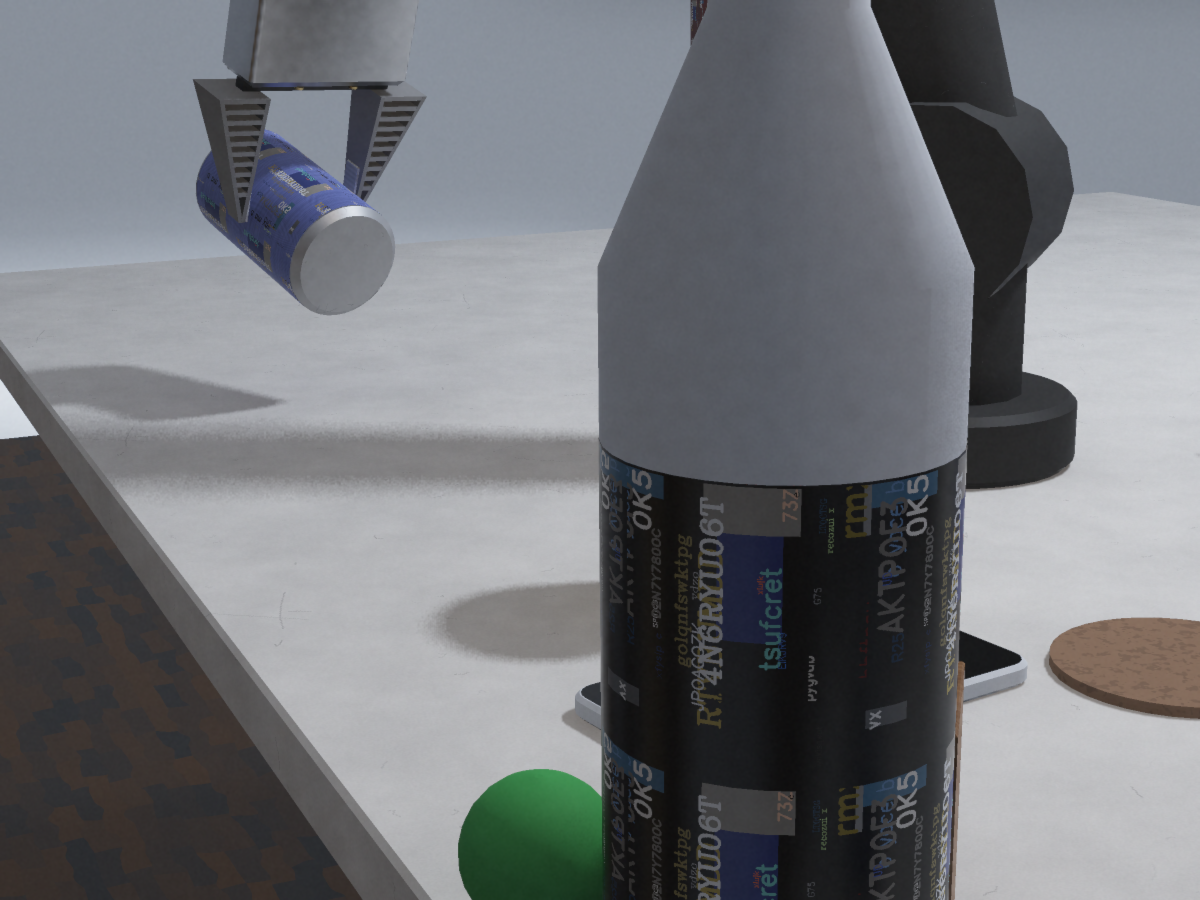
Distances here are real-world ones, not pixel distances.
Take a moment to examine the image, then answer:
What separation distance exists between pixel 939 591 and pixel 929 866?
6.0cm

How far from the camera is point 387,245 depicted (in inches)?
41.22

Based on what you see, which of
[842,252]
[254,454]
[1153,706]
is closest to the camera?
[842,252]

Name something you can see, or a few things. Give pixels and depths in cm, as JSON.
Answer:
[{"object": "can", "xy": [304, 229], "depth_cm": 101.6}]

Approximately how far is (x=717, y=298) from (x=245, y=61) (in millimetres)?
701

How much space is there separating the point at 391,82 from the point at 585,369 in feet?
0.720

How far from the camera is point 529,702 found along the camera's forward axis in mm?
645

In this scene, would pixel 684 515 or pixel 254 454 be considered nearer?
pixel 684 515

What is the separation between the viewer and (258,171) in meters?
1.059

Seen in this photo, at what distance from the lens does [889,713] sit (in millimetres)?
373

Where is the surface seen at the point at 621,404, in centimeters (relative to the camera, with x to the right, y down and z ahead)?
(0.4, -0.9, 37.3)

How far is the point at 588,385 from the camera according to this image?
111.9 centimetres

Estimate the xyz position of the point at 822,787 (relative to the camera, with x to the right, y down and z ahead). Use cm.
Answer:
(4.4, 6.7, 37.2)

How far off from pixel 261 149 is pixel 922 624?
2.540 feet

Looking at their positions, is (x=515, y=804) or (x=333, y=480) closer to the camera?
(x=515, y=804)

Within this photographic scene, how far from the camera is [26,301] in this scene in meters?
1.411

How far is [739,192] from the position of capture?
352 millimetres

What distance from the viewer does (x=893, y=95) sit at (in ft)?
1.190
